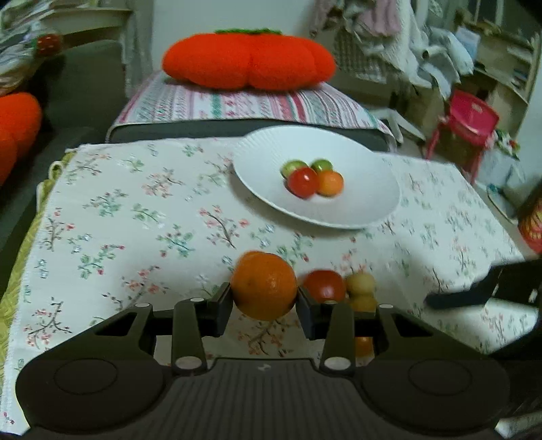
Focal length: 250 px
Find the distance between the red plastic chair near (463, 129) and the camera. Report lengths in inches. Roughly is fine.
38 inches
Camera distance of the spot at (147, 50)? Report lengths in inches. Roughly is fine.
51 inches
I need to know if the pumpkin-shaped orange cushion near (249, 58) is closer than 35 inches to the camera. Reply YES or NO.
YES
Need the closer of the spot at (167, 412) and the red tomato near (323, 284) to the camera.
the spot at (167, 412)
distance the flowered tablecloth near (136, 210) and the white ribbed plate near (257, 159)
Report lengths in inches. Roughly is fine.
6 inches
